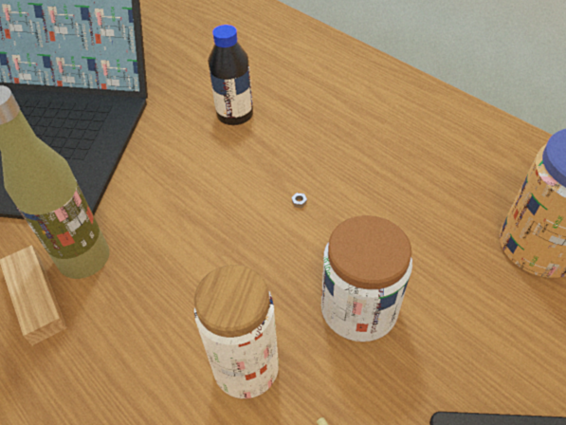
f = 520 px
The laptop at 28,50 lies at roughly 75.4 cm from the camera.
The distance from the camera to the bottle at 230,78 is 67.4 cm.
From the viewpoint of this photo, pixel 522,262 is 56.1 cm away.
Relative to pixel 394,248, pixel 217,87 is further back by 23.2 cm.
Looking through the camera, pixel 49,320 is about 52.4 cm away.
